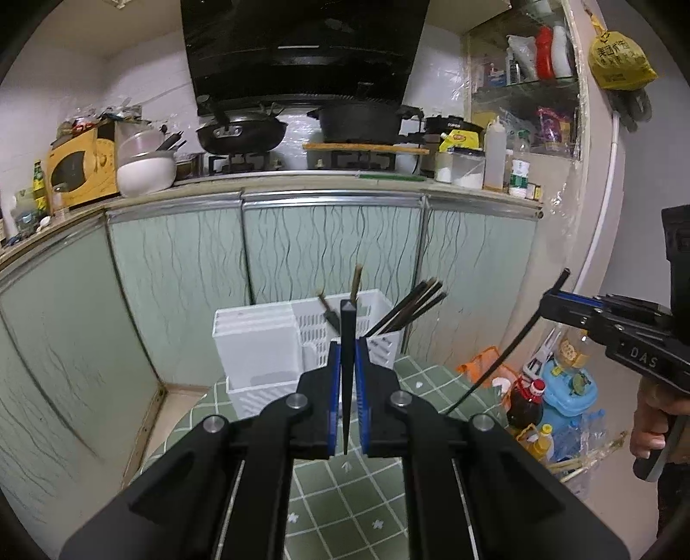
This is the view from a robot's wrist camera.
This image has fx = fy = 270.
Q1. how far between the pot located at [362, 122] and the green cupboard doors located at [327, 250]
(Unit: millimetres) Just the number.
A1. 435

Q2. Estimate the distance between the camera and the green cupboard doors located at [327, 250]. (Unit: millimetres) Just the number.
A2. 659

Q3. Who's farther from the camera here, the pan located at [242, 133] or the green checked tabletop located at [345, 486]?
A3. pan

